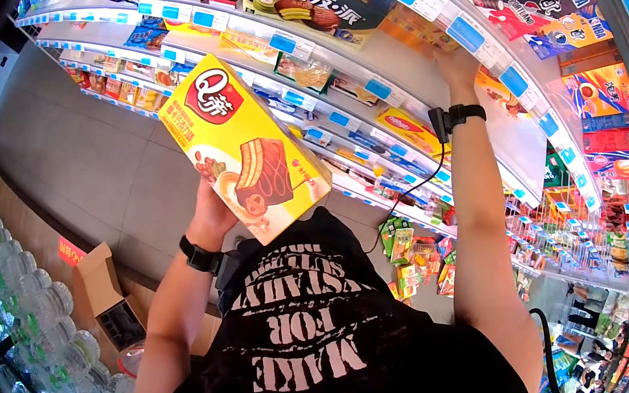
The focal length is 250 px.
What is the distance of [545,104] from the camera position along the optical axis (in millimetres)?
234

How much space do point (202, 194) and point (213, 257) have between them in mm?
103

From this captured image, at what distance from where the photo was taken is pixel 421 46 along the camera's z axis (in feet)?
1.37

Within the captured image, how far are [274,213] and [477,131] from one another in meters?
0.34

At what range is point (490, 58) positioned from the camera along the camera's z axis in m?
0.22

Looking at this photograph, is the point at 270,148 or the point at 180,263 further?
the point at 180,263

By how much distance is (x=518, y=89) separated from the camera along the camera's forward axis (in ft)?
0.78

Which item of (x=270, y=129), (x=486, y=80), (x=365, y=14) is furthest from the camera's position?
(x=486, y=80)

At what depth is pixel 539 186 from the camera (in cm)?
54.6

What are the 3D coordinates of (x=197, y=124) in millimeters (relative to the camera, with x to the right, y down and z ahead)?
(-142, -87, 271)

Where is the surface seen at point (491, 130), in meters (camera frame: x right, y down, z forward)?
(0.441, -0.174, 0.500)

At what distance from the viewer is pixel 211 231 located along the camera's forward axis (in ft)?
1.20

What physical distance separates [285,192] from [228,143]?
87mm

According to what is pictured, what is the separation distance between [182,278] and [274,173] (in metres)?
0.23

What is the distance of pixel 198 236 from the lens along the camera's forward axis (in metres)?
0.36

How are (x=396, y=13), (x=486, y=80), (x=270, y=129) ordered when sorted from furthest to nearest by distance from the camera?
(x=486, y=80) → (x=396, y=13) → (x=270, y=129)

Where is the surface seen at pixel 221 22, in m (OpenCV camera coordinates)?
(-0.186, -0.334, 0.372)

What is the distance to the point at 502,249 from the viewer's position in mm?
275

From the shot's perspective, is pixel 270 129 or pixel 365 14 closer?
pixel 270 129

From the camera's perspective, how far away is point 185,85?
0.856ft

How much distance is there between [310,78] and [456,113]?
34.1cm

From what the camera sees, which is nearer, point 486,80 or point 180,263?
point 180,263

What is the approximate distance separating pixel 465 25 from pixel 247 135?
0.957 ft
